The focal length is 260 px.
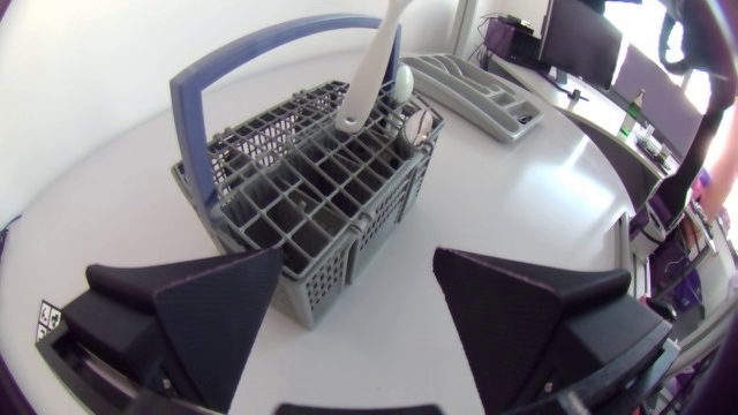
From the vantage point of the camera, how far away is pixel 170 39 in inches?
14.94

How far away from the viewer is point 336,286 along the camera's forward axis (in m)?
0.20

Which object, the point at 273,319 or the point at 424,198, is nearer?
the point at 273,319

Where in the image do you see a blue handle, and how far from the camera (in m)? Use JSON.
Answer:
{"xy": [263, 42], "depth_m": 0.113}

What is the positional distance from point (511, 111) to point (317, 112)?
1.709ft

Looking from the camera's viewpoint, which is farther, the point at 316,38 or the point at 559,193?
the point at 316,38

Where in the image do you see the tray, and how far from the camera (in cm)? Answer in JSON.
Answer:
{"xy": [484, 93], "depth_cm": 56.8}

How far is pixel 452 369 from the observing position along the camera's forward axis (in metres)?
0.19

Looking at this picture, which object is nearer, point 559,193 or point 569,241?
point 569,241

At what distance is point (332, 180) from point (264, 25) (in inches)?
22.55

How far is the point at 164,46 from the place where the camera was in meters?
0.38

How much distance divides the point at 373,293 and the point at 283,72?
58.8 centimetres

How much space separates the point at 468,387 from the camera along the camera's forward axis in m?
0.17

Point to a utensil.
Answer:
[371, 70]

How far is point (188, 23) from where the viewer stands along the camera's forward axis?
0.39m

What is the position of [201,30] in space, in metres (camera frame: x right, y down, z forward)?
(-0.346, -0.348, 0.423)

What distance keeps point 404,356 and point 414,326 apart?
3.2 centimetres

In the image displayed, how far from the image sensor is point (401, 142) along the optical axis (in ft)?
0.70

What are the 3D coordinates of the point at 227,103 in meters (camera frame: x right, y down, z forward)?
(-0.276, -0.180, 0.484)

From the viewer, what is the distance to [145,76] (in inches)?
15.01
